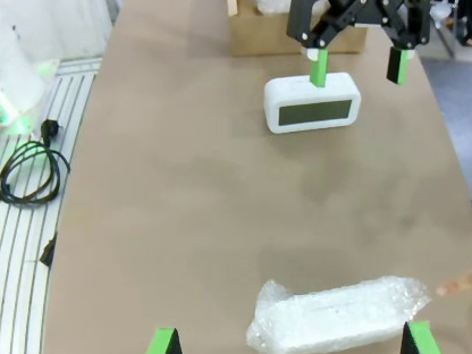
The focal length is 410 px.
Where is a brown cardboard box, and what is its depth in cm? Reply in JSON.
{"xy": [255, 33], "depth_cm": 65.6}
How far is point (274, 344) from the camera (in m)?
0.39
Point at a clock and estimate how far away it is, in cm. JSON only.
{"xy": [298, 104], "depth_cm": 56.7}
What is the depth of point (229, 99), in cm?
64.3
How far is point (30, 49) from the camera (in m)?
1.74
